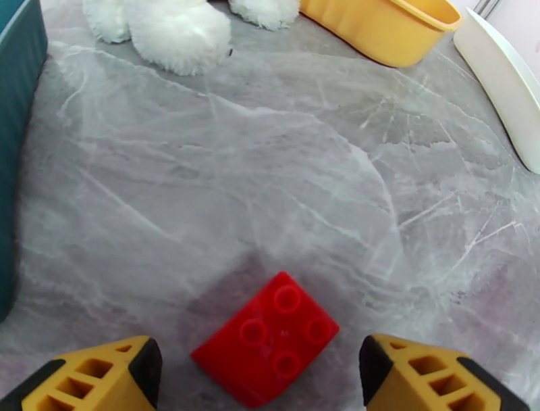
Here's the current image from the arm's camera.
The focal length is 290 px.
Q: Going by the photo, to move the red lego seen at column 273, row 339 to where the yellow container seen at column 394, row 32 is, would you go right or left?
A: Right
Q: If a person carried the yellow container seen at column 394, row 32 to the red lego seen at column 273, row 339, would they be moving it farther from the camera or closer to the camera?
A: Closer
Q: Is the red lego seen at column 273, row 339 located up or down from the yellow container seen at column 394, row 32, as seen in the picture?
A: Down
